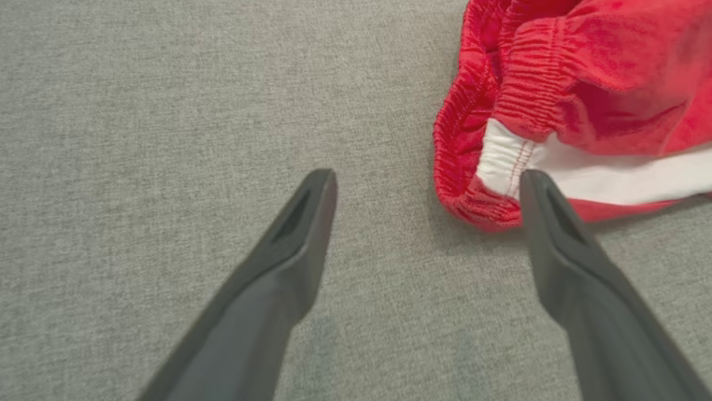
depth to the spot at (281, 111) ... 7.9 in
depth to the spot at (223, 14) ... 9.2 in
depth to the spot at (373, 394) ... 6.0 in
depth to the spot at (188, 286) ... 6.4 in
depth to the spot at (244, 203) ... 7.1 in
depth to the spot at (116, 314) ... 6.3 in
